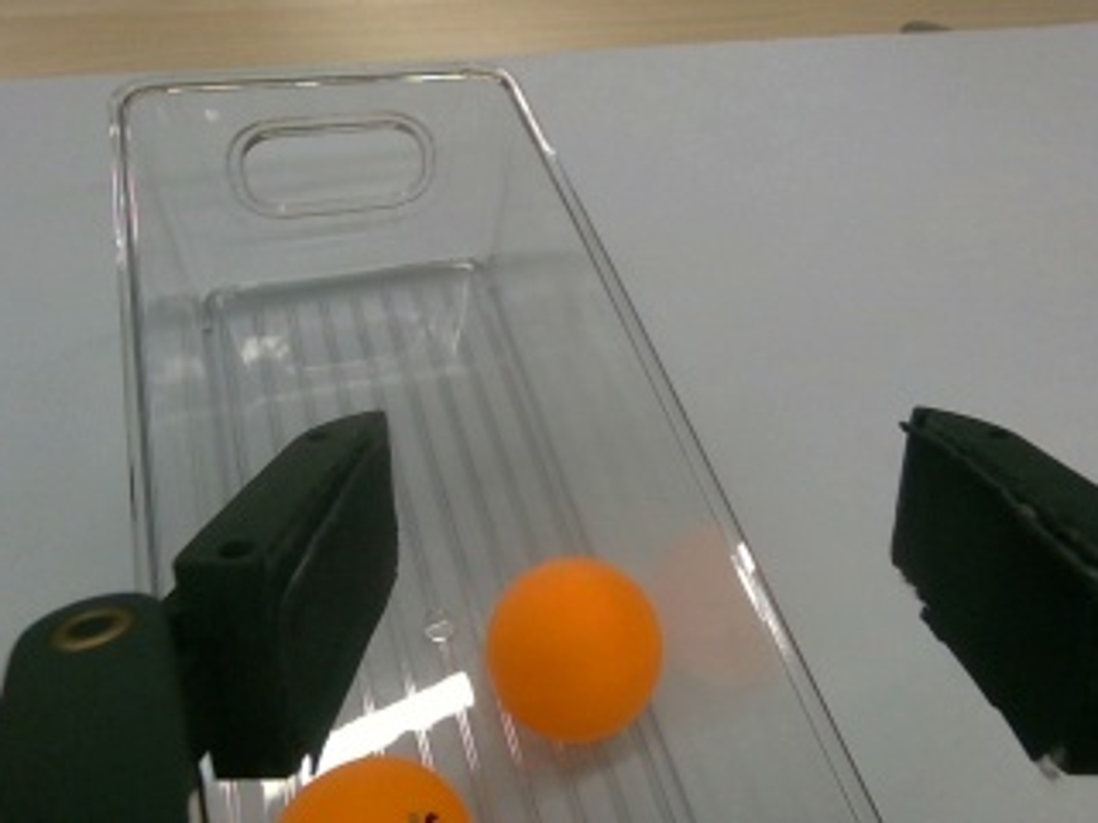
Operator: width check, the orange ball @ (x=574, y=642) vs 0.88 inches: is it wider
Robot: Yes.
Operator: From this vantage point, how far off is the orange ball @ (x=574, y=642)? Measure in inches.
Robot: Depth: 6.1 inches.
